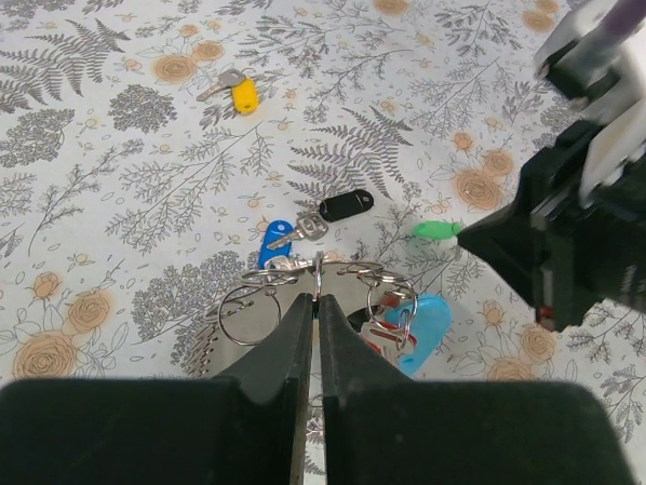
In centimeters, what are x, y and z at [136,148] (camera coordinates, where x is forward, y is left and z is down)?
(36.2, 16.1, -8.1)

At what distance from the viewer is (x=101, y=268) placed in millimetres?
309

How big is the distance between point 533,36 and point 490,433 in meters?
0.574

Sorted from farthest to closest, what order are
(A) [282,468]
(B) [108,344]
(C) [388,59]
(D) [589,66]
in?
(C) [388,59] > (B) [108,344] > (D) [589,66] > (A) [282,468]

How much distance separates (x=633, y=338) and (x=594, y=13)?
0.278 metres

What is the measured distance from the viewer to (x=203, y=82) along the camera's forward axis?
1.329 feet

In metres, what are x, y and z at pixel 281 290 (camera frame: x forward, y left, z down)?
(0.154, 0.015, 0.017)

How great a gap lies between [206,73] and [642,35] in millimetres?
360

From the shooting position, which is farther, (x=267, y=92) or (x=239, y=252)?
(x=267, y=92)

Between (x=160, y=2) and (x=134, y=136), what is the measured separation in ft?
0.617

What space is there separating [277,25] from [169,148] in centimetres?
19.6

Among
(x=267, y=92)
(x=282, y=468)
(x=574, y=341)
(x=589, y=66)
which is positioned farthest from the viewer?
(x=267, y=92)

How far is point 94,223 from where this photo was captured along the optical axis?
32.5 cm

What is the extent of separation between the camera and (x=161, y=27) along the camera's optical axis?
17.17 inches

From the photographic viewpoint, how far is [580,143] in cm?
18.9

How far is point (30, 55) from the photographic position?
401 millimetres

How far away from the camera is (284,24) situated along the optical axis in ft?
1.498

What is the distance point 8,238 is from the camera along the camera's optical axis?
313 mm

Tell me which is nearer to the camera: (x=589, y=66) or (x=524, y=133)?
(x=589, y=66)

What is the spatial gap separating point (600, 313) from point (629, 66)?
25.2cm

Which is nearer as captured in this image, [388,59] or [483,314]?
[483,314]

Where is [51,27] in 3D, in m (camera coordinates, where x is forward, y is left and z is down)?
(0.421, 0.272, -0.215)

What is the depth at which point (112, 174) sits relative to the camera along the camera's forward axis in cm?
34.8
